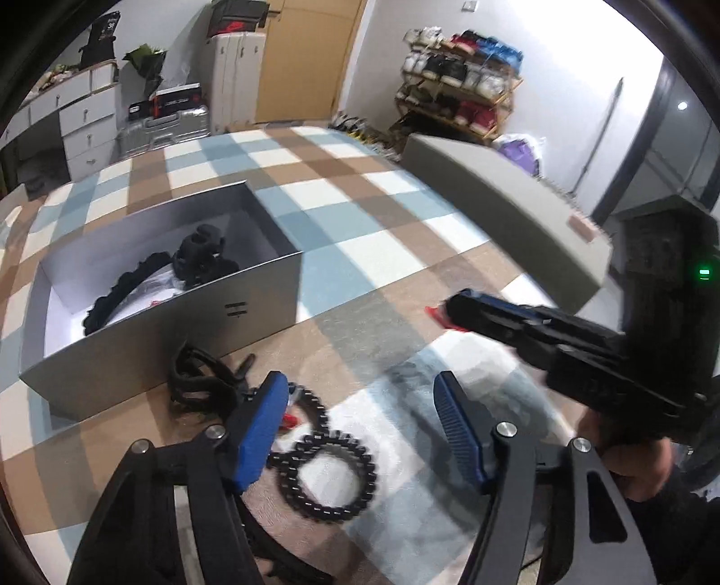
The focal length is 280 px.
Operator: What depth does the camera see point column 344, row 150 at?
(A) 275 mm
(B) 426 mm
Robot: (B) 426 mm
Operator: What depth does the camera see point column 477, row 470 at?
(A) 28 mm
(B) 61 mm
Robot: (B) 61 mm
Operator: What depth does the camera see point column 311, row 276 at?
(A) 222 mm
(B) 113 mm
(C) 57 mm
Robot: (A) 222 mm
Operator: What depth does the camera see point column 260, row 126 at?
(A) 608 mm
(B) 2793 mm
(C) 1010 mm
(D) 1680 mm
Robot: (D) 1680 mm
Operator: What depth does the camera see point column 420, row 461 at?
(A) 311 mm
(B) 146 mm
Robot: (B) 146 mm
